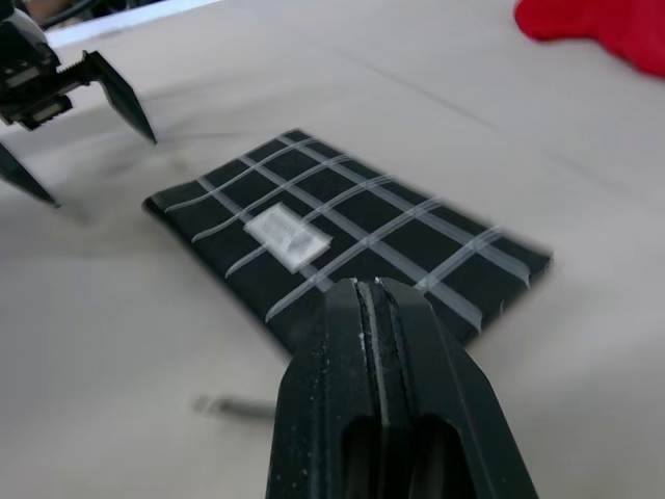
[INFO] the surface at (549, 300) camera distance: 17.7 cm
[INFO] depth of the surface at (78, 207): 27.8 cm
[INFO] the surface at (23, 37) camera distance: 23.4 cm
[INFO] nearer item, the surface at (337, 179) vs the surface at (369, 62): the surface at (337, 179)
